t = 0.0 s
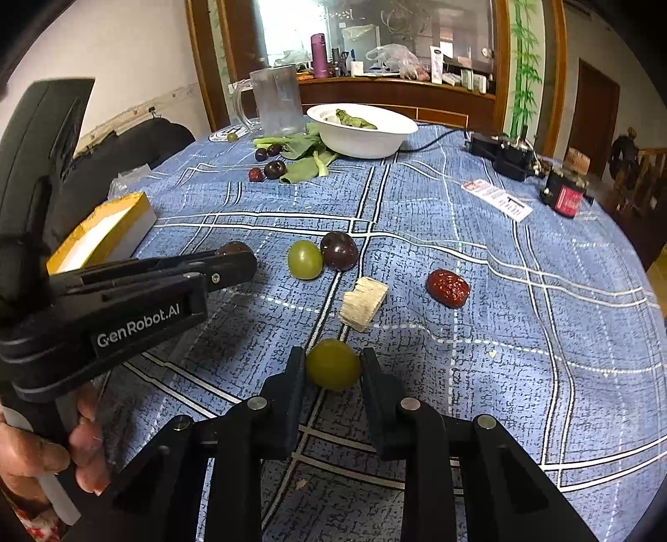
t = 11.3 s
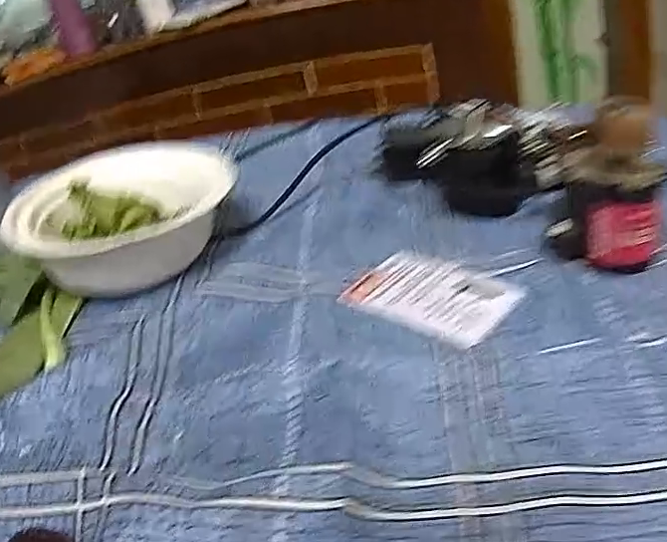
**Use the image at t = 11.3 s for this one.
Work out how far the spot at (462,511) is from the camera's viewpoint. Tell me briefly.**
Roughly 19.9 cm.

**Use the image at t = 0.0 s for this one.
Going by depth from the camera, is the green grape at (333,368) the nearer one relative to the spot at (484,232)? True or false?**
True.

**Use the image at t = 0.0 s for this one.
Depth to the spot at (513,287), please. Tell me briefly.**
Maybe 15.4 cm.

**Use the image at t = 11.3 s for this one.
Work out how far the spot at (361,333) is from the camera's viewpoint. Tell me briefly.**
Depth: 29.5 cm.

